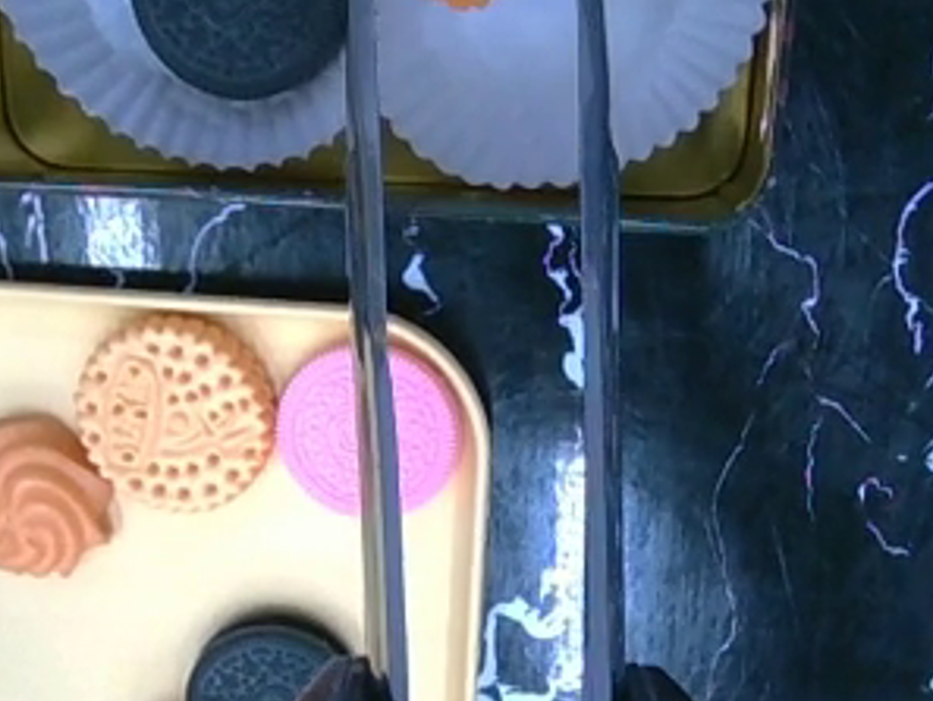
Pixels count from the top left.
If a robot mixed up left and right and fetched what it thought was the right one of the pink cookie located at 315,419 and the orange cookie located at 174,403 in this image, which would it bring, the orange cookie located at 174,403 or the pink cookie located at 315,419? the orange cookie
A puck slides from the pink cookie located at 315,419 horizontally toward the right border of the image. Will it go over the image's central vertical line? yes
